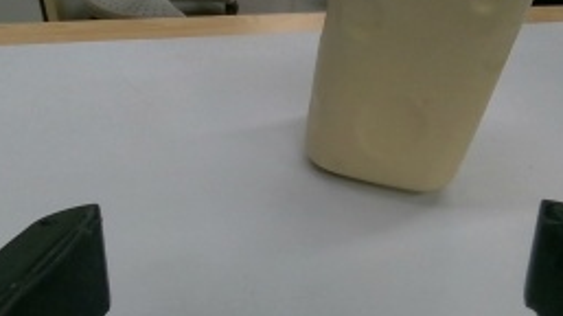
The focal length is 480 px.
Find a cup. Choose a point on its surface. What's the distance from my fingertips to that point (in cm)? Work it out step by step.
Where the fingertips would meet: pixel (306, 227), depth: about 11.4 cm
Cup: pixel (423, 16), depth: about 19.4 cm
Forward = object depth - fingertip depth = 19.4 - 11.4 = 8.0 cm
Right of the fingertips: about 5.5 cm
Down from the fingertips: about -8.1 cm
Straight-line distance = sqrt(forward^2 + right^2 + down^2) = sqrt(8.0^2 + 5.5^2 + (-8.1)^2) = 12.6 cm
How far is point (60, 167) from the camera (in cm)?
25.0
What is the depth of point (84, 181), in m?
0.244
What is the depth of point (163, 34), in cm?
43.6
